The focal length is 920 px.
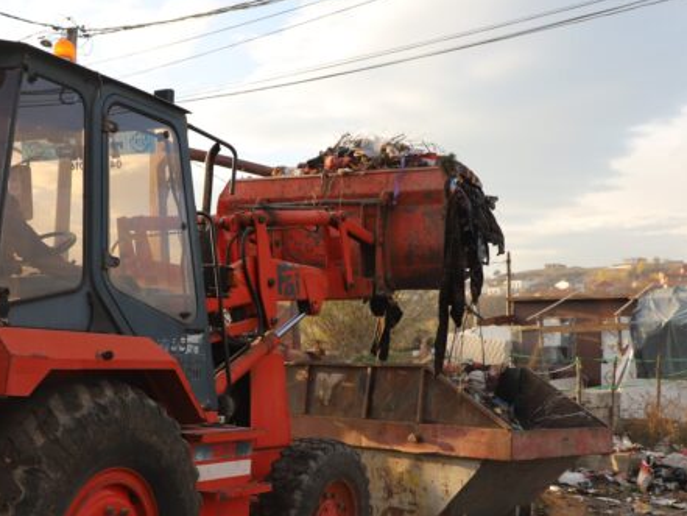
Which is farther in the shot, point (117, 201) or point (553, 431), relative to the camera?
point (553, 431)

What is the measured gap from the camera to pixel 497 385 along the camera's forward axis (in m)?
9.42

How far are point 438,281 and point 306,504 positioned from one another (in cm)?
199

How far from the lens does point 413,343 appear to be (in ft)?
76.4

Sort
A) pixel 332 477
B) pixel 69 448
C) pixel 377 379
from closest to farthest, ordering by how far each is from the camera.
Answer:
pixel 69 448
pixel 332 477
pixel 377 379

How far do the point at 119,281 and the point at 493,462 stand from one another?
13.0ft

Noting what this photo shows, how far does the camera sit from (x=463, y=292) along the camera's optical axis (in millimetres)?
6610

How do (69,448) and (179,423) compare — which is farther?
(179,423)

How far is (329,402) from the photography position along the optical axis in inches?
321

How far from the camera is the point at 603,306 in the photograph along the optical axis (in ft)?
87.0

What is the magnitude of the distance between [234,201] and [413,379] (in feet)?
7.17

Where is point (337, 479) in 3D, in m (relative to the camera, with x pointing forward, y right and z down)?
(5.67, -0.04, 1.36)

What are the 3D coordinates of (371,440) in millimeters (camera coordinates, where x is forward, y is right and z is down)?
(7561, 225, 1488)

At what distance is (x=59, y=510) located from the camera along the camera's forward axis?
318 centimetres

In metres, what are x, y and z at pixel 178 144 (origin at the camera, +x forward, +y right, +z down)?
(4.65, -0.84, -0.58)

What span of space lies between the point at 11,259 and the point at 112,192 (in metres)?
0.66

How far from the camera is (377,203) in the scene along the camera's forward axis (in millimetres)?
6707

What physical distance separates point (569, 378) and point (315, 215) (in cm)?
1875

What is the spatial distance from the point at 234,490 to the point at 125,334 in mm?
1092

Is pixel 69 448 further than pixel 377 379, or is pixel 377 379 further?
pixel 377 379

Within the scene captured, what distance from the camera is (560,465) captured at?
25.8 ft

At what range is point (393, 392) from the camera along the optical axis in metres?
7.92

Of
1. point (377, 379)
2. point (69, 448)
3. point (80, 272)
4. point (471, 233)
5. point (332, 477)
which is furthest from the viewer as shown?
point (377, 379)
